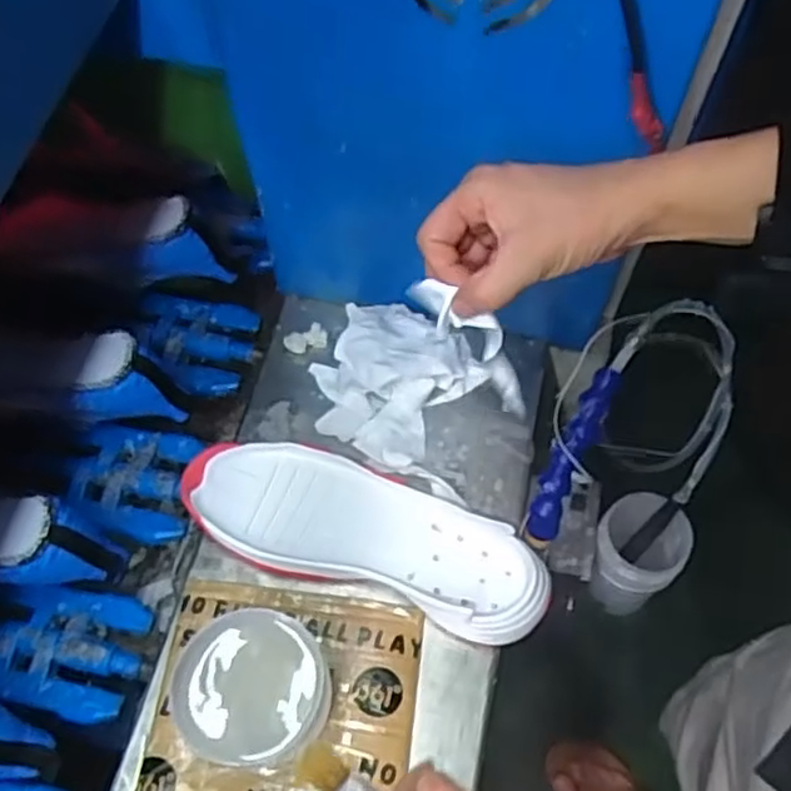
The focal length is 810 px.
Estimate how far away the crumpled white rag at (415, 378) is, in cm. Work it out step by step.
Edge pixels: (315, 426), (511, 364)
Actual size: about 17.4 cm
Size in pixels = sqrt((511 - 315)^2 + (426 - 364)^2) = 206 px
Distance from the camera = focal length * actual size / size in pixels = 810 * 17.4 / 206 = 68.4 cm
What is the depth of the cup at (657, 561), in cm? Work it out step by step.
Edge pixels: (630, 493), (630, 614)
Actual size: about 10.6 cm
Size in pixels = 614 - 493 = 121 px
Distance from the camera = focal length * actual size / size in pixels = 810 * 10.6 / 121 = 71.0 cm
